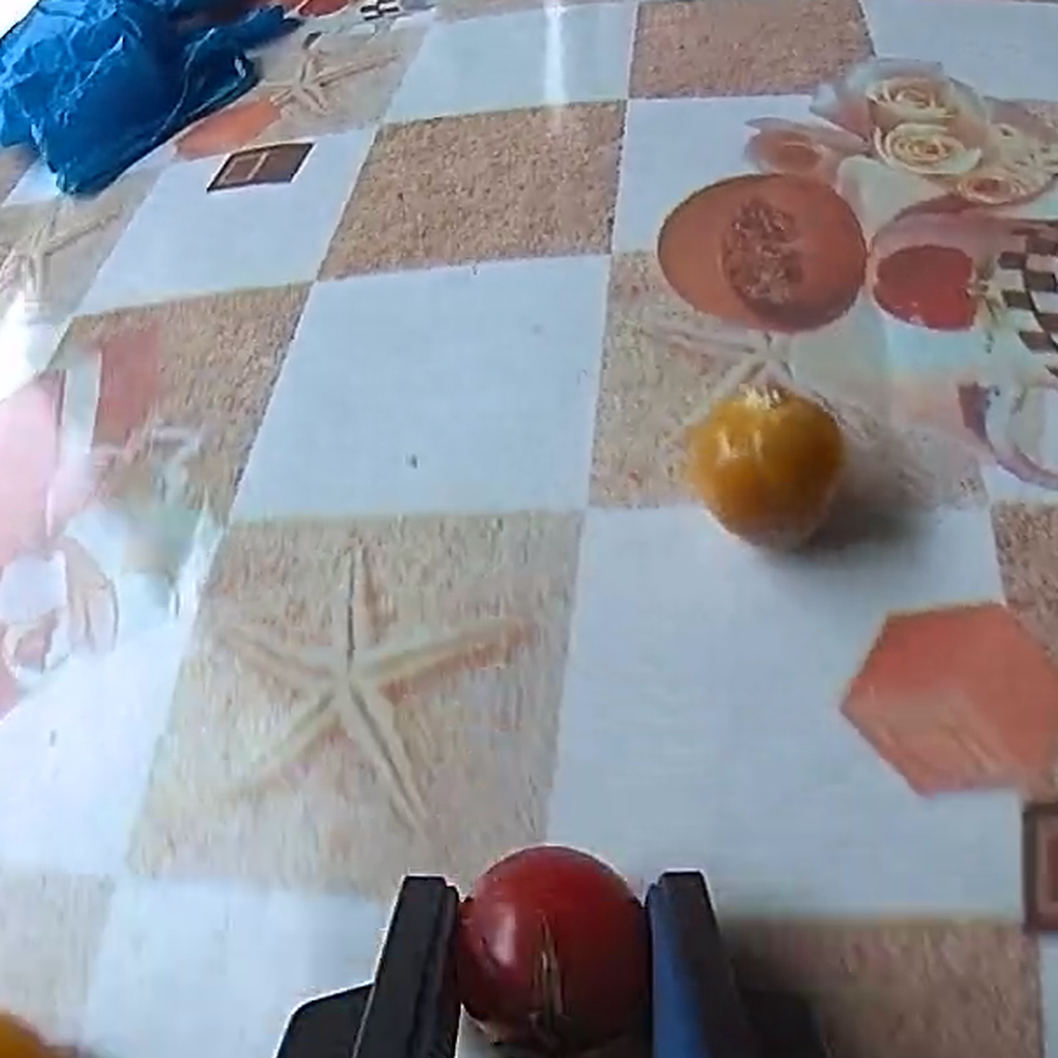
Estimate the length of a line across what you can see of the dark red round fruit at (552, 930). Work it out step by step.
Physical size ≈ 2.2 cm
Opposite edges: (552, 846), (552, 1057)
Size in the image = 1057 - 846 = 211 px
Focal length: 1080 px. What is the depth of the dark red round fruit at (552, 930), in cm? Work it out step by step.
Distance = focal length · physical size / size in the image = 1080 · 2.2 / 211 = 11.3 cm
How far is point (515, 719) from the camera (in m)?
0.152
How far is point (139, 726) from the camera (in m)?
0.163
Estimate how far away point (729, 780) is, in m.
0.141
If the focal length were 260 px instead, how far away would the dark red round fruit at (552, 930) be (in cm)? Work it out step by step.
Distance = focal length · physical size / size in the image = 260 · 2.2 / 211 = 2.7 cm
